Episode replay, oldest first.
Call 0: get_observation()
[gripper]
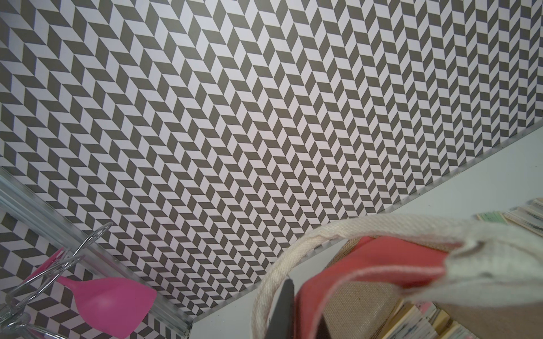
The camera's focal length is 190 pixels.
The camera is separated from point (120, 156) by 35.7 cm.
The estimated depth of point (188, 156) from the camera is 37.8 cm.
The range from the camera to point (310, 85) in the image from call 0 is 37.0 cm.
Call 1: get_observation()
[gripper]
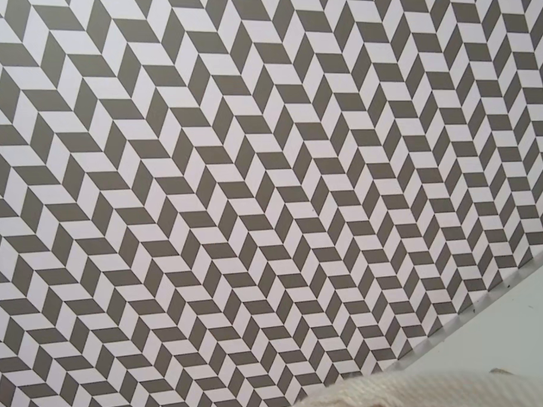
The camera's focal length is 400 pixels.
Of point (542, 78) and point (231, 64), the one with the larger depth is point (542, 78).
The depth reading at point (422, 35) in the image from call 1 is 44.3 cm.
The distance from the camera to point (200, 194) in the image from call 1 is 40.2 cm.
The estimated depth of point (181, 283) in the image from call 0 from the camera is 48.4 cm.
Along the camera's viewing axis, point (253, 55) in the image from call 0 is 33.6 cm out.
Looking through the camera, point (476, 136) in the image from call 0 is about 47.8 cm away.
